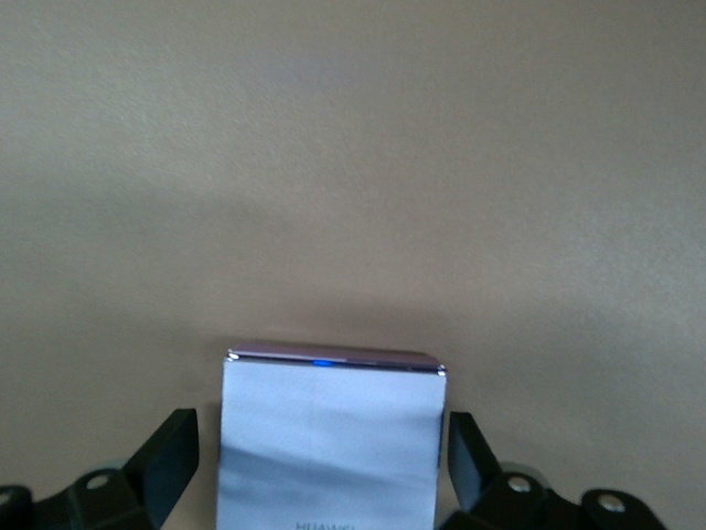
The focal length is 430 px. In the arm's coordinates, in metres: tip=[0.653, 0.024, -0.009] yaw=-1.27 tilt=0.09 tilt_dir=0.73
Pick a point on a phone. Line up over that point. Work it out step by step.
Phone: pixel (327, 441)
Going straight down, the gripper lands at: (327, 422)
Offset right in the image ≈ 0.002 m
Offset up in the image ≈ 0.002 m
Image right, in the arm's axes = (cos(yaw), sin(yaw)) = (cos(-1.27), sin(-1.27)) = (0.296, -0.955)
Image up, in the arm's axes = (-sin(yaw), cos(yaw)) = (0.955, 0.296)
Move = offset right * image right + offset up * image up = 0.002 * (0.296, -0.955) + 0.002 * (0.955, 0.296) = (0.003, -0.001) m
Target = tip + move = (0.653, 0.024) + (0.003, -0.001) = (0.656, 0.023) m
Length of the move = sqrt(0.003^2 + (-0.001)^2) = 0.003 m
Already lined up (within 0.02 m)? 0.003 < 0.02, so yes
